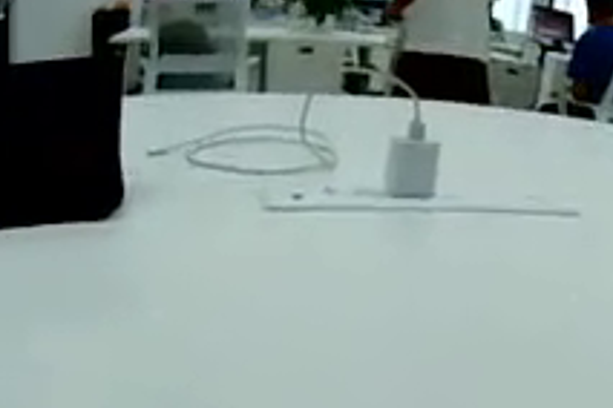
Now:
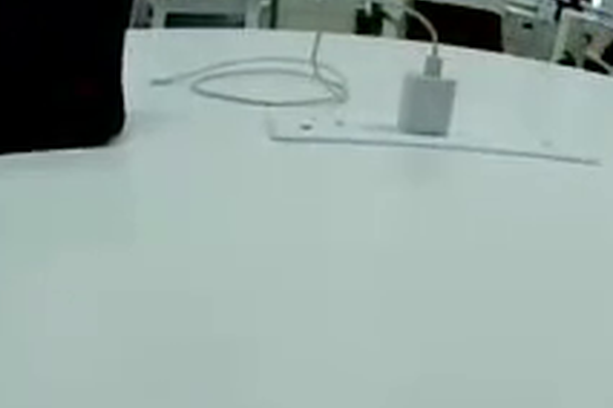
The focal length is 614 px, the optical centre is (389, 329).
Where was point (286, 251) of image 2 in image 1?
[282, 320]
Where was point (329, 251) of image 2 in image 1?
[323, 319]
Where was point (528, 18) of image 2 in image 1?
[512, 64]
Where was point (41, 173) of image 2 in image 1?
[46, 248]
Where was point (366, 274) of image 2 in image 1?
[359, 339]
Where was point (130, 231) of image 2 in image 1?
[135, 305]
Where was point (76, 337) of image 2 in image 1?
out of view
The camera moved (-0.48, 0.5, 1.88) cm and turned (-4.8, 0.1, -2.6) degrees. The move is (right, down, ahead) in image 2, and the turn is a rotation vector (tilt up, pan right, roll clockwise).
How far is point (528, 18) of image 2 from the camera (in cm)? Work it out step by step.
Match in image 1: (512, 64)
Lens distortion: too large to triangulate
Estimated depth ~ 309.8 cm
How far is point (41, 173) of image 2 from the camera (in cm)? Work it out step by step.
Match in image 1: (46, 248)
Lens distortion: too large to triangulate
Estimated depth ~ 34.9 cm
